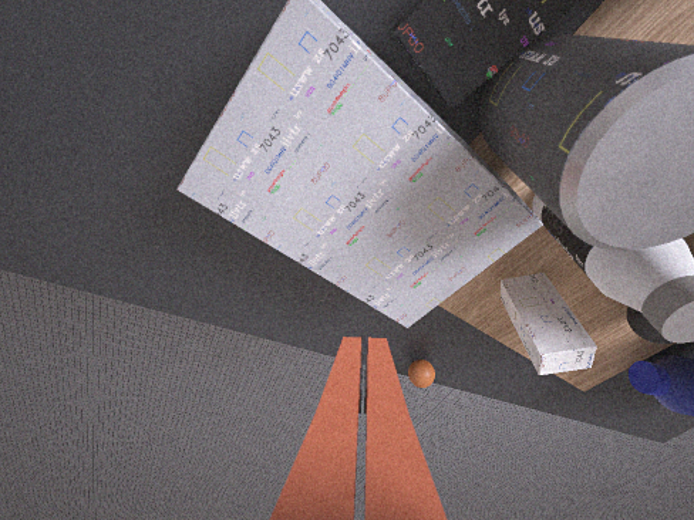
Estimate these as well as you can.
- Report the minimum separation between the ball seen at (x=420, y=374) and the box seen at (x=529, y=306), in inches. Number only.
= 3.9
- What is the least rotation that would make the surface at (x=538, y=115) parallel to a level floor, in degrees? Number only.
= 90
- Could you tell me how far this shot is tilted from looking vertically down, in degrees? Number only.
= 37
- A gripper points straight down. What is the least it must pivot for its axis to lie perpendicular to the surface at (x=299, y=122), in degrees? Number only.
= 0
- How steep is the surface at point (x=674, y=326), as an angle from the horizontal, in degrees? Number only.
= 0
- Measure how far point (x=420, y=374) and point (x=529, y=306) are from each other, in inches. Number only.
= 5.1
